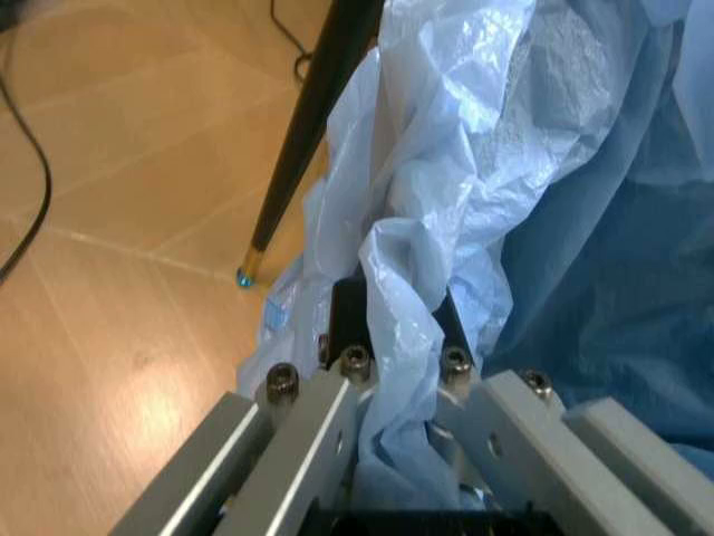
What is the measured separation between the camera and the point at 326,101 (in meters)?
0.39

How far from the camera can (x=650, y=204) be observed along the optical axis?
0.15 metres

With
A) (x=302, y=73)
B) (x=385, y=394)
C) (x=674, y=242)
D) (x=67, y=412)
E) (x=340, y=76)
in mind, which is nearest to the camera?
(x=385, y=394)

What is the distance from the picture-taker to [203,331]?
60.2 cm

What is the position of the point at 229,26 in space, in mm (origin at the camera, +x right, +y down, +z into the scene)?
(-289, -419, 817)

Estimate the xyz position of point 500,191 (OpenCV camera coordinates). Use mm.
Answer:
(49, -21, 124)

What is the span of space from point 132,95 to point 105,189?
16.2 centimetres

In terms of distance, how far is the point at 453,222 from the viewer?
104mm

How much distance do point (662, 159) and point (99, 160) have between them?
75.2 centimetres

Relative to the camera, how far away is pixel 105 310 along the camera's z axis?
55.7 cm

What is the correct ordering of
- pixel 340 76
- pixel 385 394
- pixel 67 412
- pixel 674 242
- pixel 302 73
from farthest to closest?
pixel 302 73 > pixel 67 412 > pixel 340 76 > pixel 674 242 > pixel 385 394

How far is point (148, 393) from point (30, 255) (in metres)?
0.24

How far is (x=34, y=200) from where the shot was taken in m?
0.57

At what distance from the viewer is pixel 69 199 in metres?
0.59

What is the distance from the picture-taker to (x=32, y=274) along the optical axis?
21.14 inches

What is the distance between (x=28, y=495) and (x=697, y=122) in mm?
696

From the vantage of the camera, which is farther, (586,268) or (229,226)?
(229,226)

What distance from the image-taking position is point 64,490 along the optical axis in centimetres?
47.8

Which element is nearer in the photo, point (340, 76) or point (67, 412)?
point (340, 76)

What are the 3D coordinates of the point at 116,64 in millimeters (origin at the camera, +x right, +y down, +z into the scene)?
(-462, -299, 688)

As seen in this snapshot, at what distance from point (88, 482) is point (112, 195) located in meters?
0.34

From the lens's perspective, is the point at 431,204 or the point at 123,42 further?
the point at 123,42

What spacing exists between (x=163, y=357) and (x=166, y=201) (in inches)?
8.41
